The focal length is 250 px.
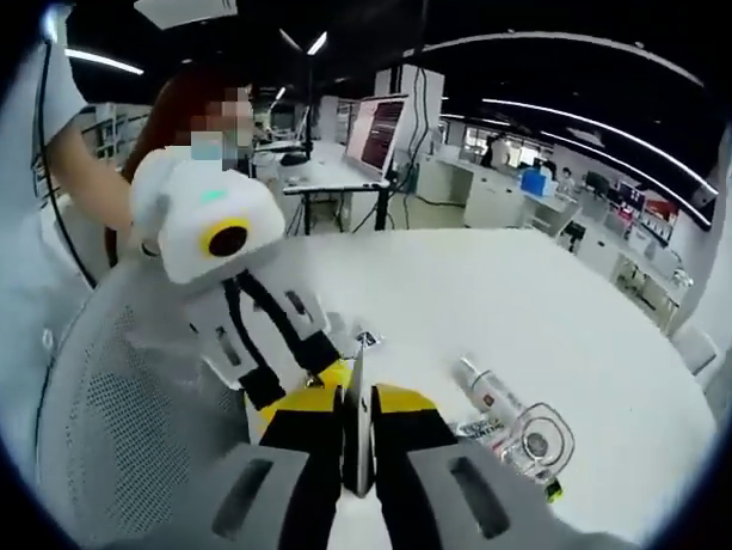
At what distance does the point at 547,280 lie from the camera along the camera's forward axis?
1.817 feet

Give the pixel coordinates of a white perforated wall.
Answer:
(112, 417)

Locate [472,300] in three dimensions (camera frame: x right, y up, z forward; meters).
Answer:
(0.200, -0.048, 0.445)

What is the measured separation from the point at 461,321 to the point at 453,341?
0.05 m

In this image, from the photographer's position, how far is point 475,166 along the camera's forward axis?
3.09 meters

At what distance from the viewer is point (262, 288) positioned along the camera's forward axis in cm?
15.4

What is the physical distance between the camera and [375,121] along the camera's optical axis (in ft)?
2.05

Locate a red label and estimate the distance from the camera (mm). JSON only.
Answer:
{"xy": [487, 397], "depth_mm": 249}

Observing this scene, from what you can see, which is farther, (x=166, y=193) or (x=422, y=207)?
(x=422, y=207)

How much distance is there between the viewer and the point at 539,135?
376.1 centimetres

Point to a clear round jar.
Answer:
(537, 441)

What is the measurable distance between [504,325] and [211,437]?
0.46 meters

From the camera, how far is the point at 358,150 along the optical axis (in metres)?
0.71

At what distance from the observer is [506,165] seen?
3.44 m

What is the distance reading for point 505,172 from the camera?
3.32 metres

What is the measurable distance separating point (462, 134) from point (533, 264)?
511.4 cm

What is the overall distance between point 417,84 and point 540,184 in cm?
273.6

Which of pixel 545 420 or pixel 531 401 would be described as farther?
pixel 531 401

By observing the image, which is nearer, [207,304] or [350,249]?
[207,304]

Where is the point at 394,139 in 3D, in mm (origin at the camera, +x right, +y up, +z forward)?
(70, 325, 540)
